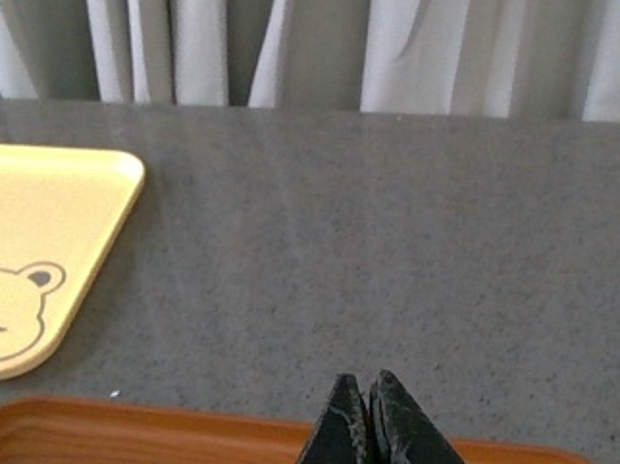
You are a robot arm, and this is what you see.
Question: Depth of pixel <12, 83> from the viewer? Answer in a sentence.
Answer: The camera sees pixel <12, 83> at a depth of 675 millimeters.

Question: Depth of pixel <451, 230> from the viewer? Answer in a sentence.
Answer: The camera sees pixel <451, 230> at a depth of 513 millimeters.

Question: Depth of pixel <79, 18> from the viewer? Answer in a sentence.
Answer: The camera sees pixel <79, 18> at a depth of 651 millimeters.

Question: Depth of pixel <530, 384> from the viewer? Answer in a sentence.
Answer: The camera sees pixel <530, 384> at a depth of 405 millimeters.

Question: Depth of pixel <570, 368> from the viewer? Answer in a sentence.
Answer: The camera sees pixel <570, 368> at a depth of 413 millimeters.

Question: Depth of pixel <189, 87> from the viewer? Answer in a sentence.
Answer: The camera sees pixel <189, 87> at a depth of 654 millimeters.

